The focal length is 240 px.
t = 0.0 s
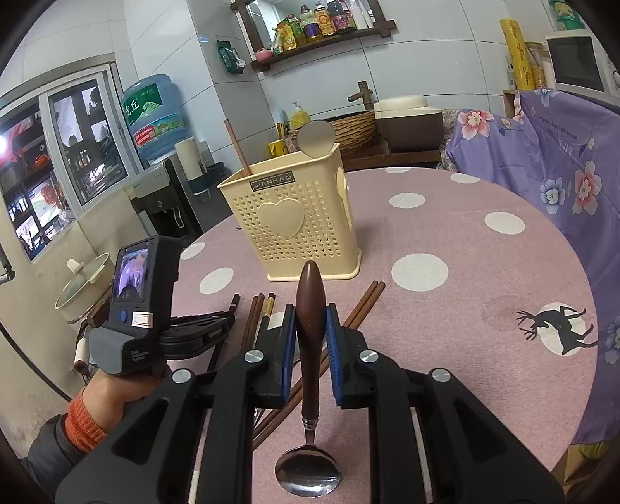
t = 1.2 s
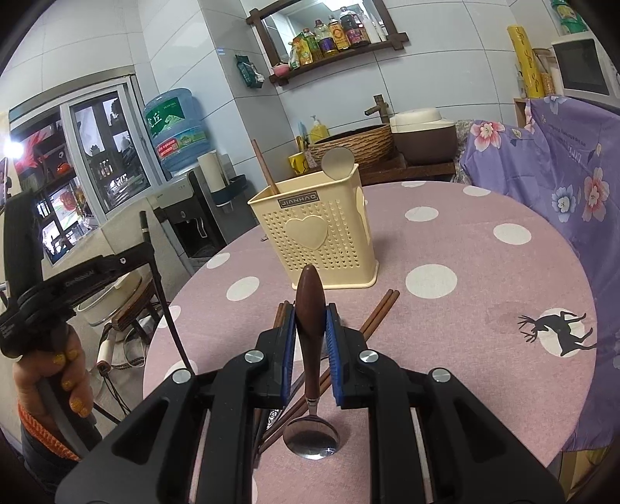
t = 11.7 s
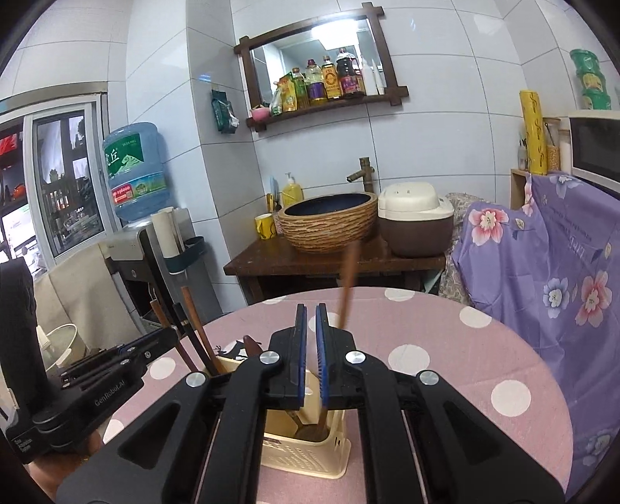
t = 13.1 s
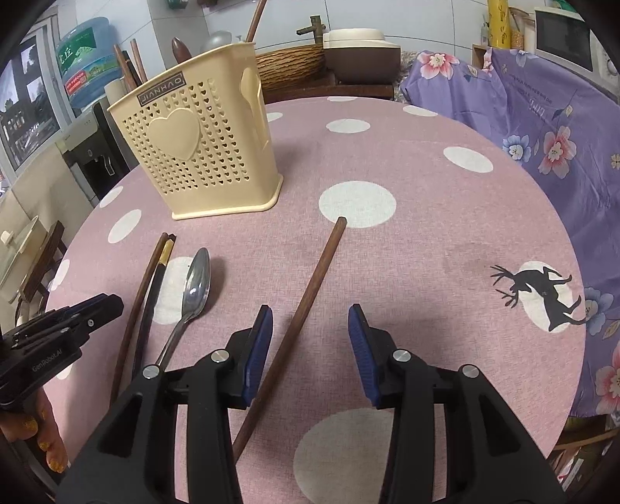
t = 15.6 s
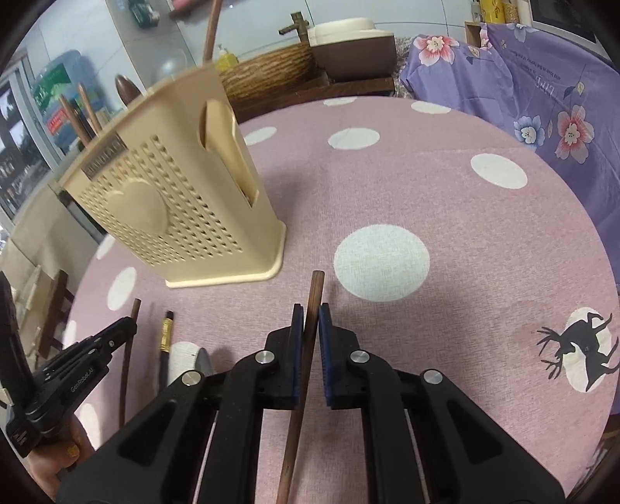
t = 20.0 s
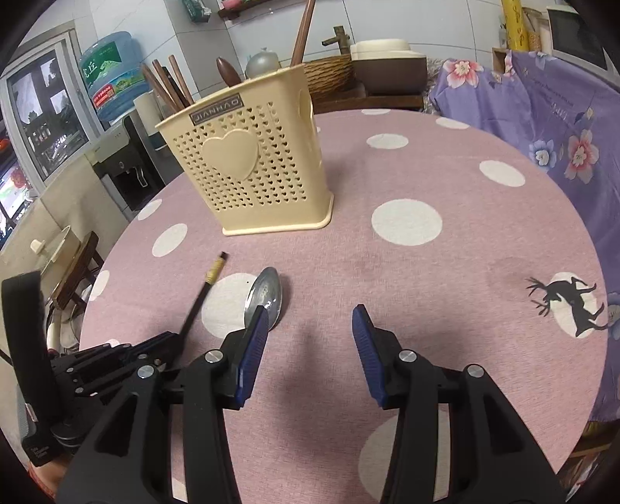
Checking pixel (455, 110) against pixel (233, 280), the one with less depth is pixel (233, 280).
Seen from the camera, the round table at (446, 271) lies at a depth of 6.7 in.
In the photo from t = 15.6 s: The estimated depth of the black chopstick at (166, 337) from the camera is 6.7 in.
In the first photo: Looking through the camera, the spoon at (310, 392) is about 4.6 in away.
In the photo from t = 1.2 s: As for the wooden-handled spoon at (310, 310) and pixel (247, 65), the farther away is pixel (247, 65).
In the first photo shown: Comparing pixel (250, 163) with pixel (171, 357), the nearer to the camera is pixel (171, 357).
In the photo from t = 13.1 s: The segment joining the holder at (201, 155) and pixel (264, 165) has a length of 2.3 in.
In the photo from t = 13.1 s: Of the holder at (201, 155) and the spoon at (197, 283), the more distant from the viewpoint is the holder.
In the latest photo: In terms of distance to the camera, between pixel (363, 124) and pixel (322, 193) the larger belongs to pixel (363, 124).
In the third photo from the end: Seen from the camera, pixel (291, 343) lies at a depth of 5.5 in.
